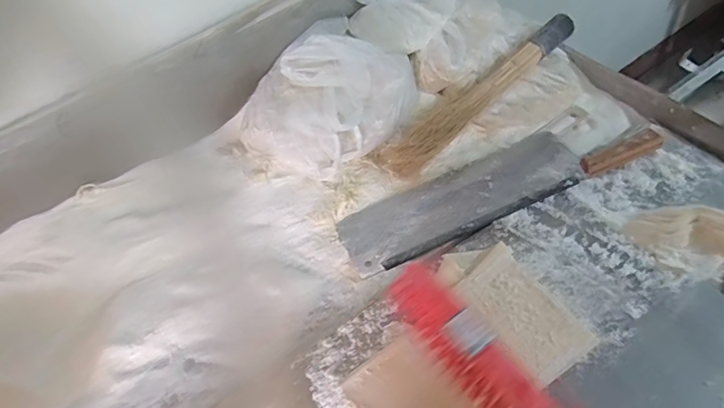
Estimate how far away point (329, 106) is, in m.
0.648
